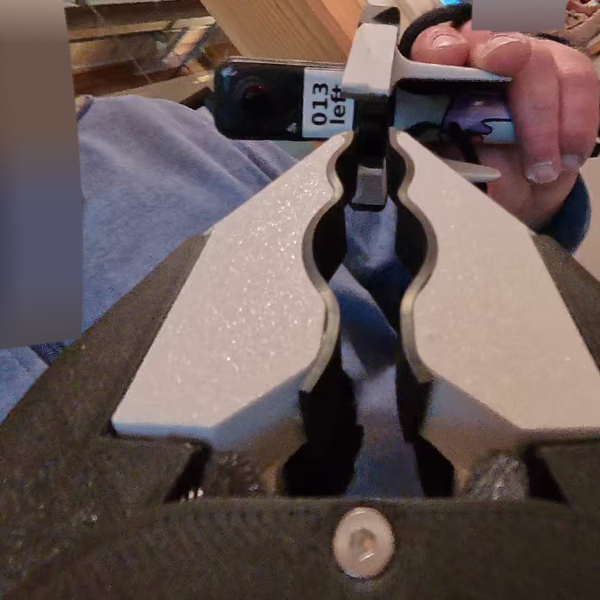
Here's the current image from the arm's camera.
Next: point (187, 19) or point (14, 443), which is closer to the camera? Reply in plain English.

Point (14, 443), by the look of it.

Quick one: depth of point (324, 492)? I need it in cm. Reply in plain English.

Estimated at 26.6 cm.

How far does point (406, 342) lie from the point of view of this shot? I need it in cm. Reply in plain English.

Maybe 7.6 cm.

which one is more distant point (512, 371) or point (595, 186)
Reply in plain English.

Point (595, 186) is further away.

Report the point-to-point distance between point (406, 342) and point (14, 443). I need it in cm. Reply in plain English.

I'd say 5.0 cm.

